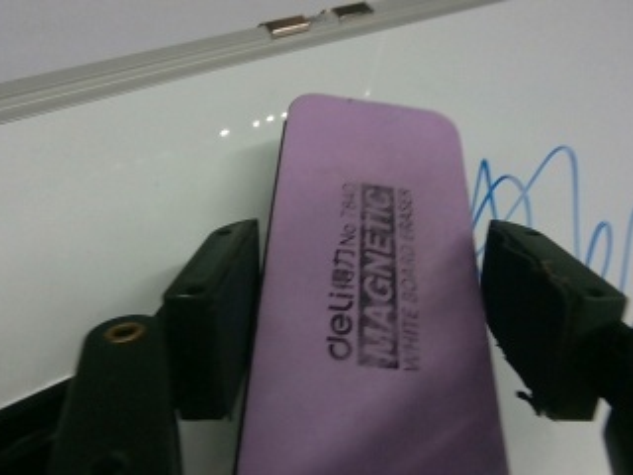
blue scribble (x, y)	x=554, y=187
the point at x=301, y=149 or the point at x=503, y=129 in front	point at x=301, y=149
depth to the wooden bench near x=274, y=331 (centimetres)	not in the image
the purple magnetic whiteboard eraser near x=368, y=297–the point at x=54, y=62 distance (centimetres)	16.1
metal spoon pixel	no metal spoon visible
